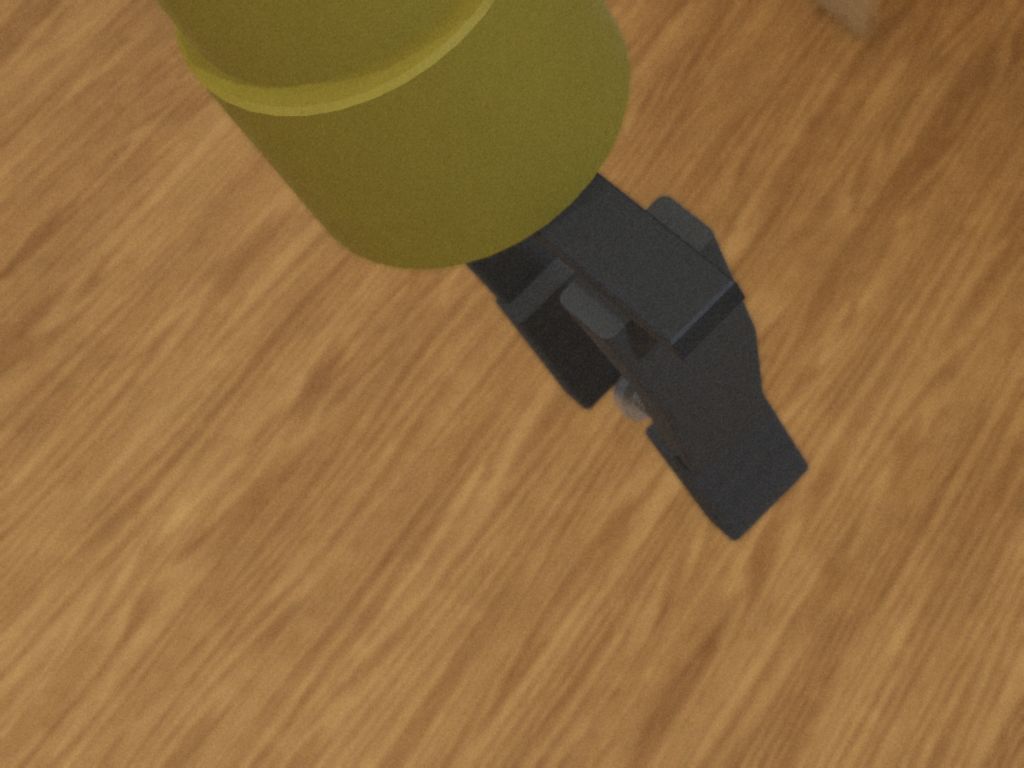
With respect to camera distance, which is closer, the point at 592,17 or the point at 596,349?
the point at 592,17

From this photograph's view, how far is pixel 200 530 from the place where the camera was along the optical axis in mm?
1675

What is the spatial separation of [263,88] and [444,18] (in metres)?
0.030

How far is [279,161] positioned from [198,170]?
1.580 meters

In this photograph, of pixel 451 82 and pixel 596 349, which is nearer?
pixel 451 82

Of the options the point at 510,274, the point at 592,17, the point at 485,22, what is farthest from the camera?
the point at 510,274

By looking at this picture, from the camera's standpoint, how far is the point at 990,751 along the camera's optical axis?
154.7 centimetres

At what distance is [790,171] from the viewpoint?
193.4 cm

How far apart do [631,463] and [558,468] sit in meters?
0.053

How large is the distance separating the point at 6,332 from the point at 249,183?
0.786 feet

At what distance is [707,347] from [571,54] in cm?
5.9

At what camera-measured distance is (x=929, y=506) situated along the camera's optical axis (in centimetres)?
169.0

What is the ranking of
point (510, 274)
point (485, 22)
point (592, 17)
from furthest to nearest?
1. point (510, 274)
2. point (592, 17)
3. point (485, 22)

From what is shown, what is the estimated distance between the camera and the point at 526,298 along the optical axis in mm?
482

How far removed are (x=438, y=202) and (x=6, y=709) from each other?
49.59 inches

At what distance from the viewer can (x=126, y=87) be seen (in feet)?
6.585

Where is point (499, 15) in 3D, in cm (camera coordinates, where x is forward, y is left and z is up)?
(35.5, 0.2, 5.4)

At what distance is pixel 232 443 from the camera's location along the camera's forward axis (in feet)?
5.679

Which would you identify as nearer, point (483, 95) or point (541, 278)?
point (483, 95)

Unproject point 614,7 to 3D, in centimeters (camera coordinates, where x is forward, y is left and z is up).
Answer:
(208.1, -8.9, 32.7)

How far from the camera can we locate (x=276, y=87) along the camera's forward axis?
360mm

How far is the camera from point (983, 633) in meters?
1.612

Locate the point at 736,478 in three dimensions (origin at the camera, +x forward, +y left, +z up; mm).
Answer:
(468, -44, -18)
